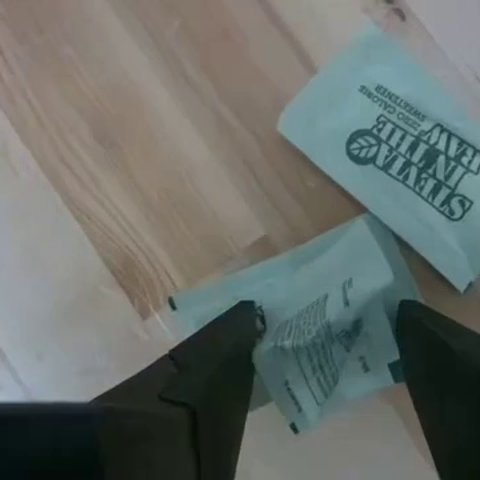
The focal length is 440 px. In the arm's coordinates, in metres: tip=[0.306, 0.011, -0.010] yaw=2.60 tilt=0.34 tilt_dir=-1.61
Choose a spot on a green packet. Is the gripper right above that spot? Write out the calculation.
Green packet: at (375, 122)
Where the gripper would land: (328, 315)
Offset right in the image ~ 0.011 m
Offset up in the image ~ 0.048 m
Image right, in the arm's axes = (cos(yaw), sin(yaw)) = (cos(2.60), sin(2.60)) = (-0.857, 0.516)
Image up, in the arm's axes = (-sin(yaw), cos(yaw)) = (-0.516, -0.857)
Move = offset right * image right + offset up * image up = 0.011 * (-0.857, 0.516) + 0.048 * (-0.516, -0.857) = (-0.034, -0.035) m
Goal = tip + move = (0.306, 0.011) + (-0.034, -0.035) = (0.272, -0.024) m
Distance to move = sqrt((-0.034)**2 + (-0.035)**2) = 0.049 m
Lined up (within 0.02 m)? 0.049 >= 0.02, so no
